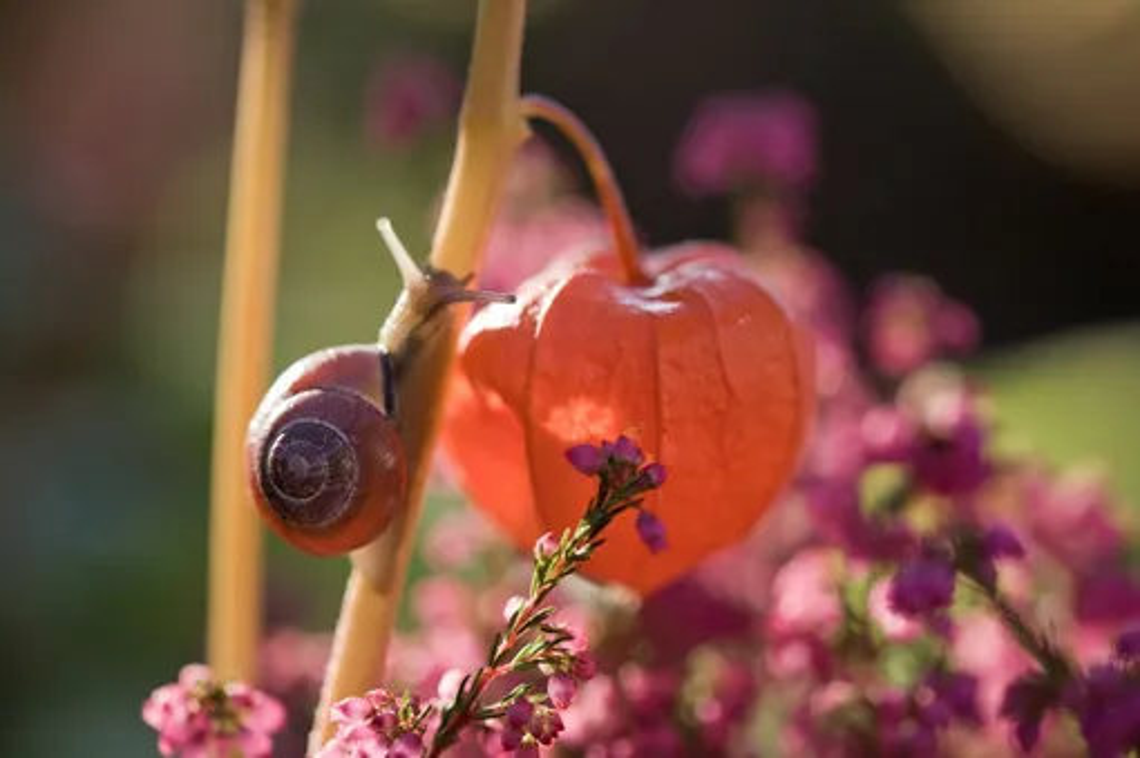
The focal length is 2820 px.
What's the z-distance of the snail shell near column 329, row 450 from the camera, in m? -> Around 0.268 meters.
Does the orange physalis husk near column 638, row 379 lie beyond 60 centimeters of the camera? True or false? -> False.
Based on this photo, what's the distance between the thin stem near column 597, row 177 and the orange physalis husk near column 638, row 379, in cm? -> About 2.8 centimeters, straight-line.
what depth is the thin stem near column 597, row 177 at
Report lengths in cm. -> It's roughly 30.9 centimeters from the lens.
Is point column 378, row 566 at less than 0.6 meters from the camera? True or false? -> True.
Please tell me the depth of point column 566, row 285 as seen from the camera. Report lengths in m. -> 0.300 meters from the camera.
